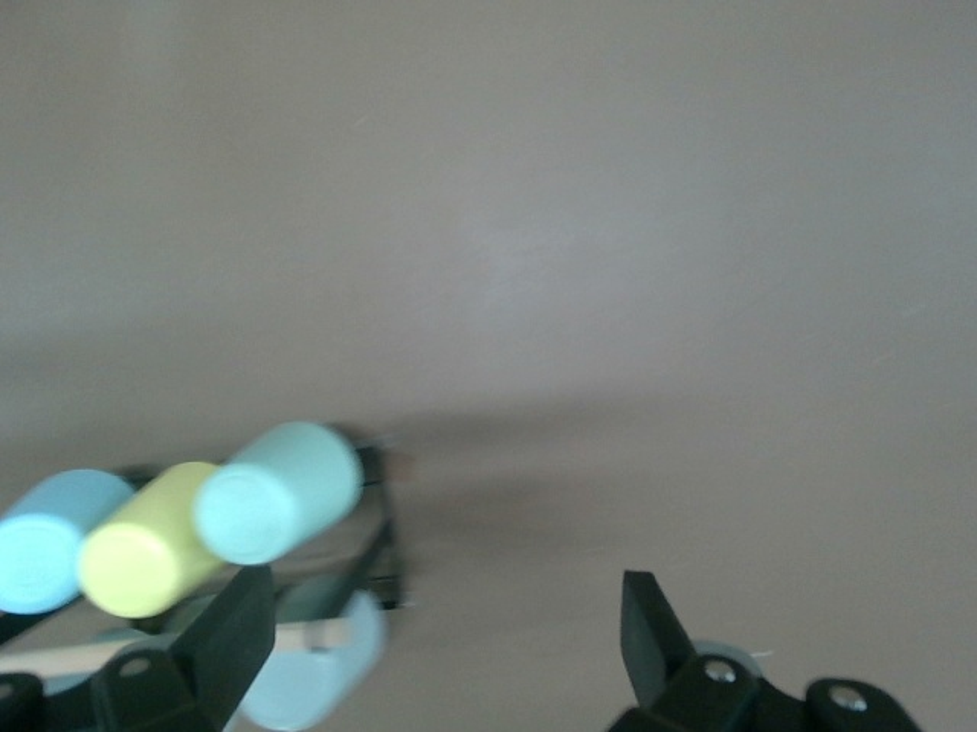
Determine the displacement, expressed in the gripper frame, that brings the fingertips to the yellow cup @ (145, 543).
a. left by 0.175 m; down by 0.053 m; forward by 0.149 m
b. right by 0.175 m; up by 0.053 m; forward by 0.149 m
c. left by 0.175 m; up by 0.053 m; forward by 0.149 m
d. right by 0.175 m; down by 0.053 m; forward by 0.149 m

a. left by 0.175 m; down by 0.053 m; forward by 0.149 m

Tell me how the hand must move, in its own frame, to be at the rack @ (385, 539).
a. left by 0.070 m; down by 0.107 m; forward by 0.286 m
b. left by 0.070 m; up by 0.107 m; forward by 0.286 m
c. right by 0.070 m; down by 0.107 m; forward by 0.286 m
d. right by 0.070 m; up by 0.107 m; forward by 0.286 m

a. left by 0.070 m; down by 0.107 m; forward by 0.286 m

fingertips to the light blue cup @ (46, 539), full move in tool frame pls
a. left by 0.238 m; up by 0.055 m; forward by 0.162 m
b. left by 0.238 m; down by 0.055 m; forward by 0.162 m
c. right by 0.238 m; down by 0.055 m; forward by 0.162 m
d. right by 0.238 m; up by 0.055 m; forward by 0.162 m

b. left by 0.238 m; down by 0.055 m; forward by 0.162 m

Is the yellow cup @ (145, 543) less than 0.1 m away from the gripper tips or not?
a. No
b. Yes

a. No

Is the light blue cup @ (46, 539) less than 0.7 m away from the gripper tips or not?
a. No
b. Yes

b. Yes

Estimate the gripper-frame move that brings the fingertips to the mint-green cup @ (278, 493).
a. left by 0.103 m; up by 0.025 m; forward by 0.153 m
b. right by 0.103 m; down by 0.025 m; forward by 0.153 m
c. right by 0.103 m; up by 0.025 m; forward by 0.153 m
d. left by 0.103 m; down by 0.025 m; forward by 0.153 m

d. left by 0.103 m; down by 0.025 m; forward by 0.153 m

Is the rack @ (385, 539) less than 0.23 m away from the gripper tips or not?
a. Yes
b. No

b. No

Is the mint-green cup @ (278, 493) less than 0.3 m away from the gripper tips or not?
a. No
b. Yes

b. Yes

